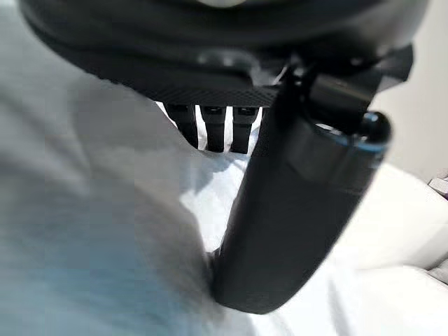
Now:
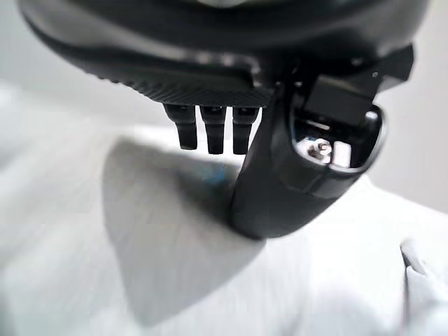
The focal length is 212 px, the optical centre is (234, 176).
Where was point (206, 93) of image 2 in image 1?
on the gripper
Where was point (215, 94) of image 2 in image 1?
on the gripper
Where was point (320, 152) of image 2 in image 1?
moved
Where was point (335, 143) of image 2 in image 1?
moved
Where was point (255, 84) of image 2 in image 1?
on the gripper
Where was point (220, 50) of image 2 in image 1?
on the gripper
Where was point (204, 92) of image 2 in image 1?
on the gripper
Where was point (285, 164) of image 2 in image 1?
on the gripper
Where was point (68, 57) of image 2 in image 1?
on the gripper
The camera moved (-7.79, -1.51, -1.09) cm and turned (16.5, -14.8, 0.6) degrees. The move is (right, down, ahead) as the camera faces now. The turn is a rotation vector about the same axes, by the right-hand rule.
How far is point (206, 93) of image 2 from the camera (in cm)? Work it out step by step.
Match in image 1: it moves with the camera, so can't triangulate
Depth ≈ 7.3 cm
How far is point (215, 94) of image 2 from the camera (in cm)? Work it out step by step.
Match in image 1: it moves with the camera, so can't triangulate
Depth ≈ 7.4 cm
